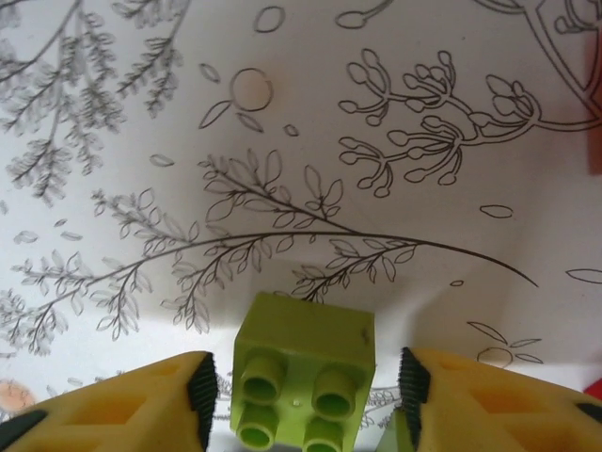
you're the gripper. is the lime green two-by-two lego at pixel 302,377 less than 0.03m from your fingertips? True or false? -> true
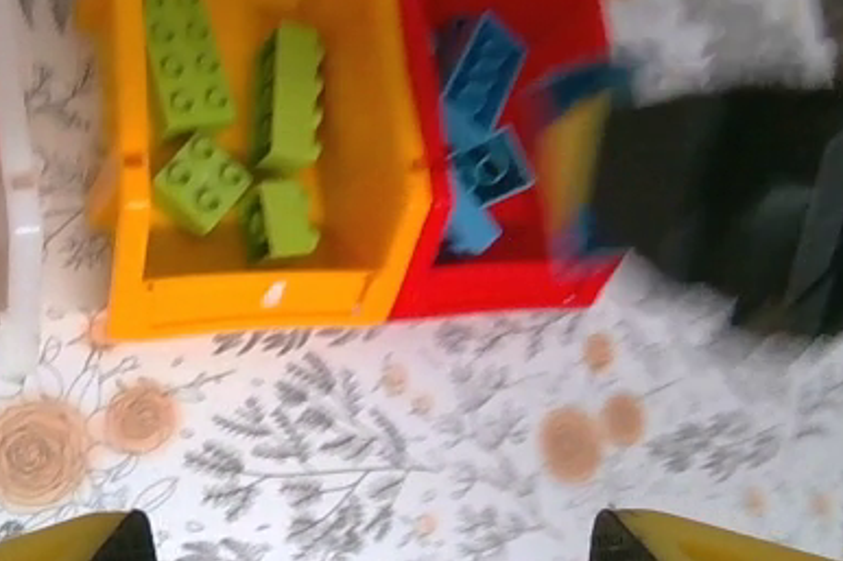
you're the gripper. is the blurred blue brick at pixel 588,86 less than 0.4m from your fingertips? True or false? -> true
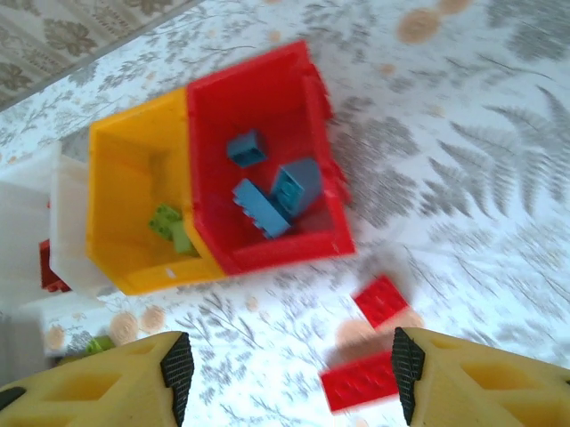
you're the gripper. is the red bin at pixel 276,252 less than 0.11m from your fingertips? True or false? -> false
